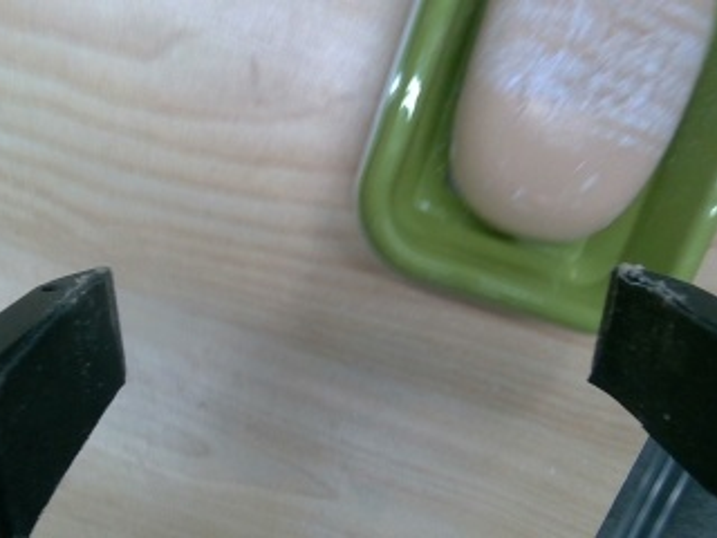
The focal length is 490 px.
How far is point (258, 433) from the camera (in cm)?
17.4
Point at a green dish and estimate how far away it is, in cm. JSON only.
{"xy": [543, 279], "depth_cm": 13.8}
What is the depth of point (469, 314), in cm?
16.7
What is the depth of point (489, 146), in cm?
12.5
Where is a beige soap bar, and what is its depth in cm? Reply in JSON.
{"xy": [583, 72], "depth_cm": 11.7}
